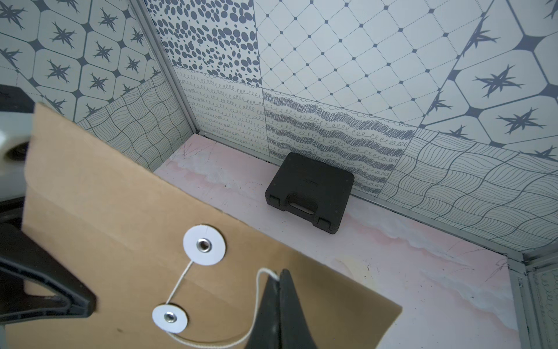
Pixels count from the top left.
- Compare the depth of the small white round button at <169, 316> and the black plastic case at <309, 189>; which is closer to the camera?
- the small white round button
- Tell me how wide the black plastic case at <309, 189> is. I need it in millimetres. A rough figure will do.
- 225 millimeters
